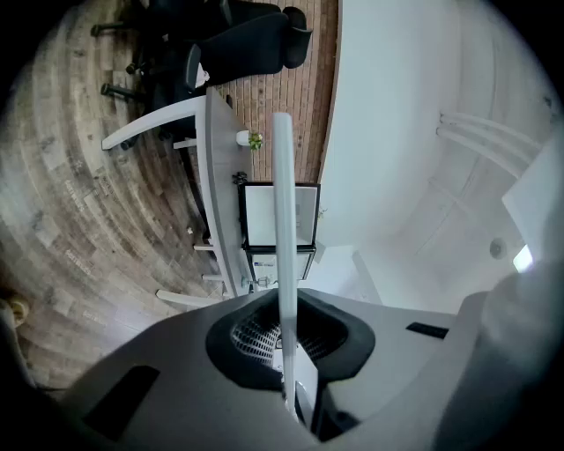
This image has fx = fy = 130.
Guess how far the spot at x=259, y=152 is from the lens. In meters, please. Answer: 1.124m
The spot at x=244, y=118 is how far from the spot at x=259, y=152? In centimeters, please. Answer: 32.8cm
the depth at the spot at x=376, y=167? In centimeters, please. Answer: 109.3cm
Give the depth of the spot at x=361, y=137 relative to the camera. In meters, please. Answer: 0.937m
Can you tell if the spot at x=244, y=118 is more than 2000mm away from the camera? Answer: No
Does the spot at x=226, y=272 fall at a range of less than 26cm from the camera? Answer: No
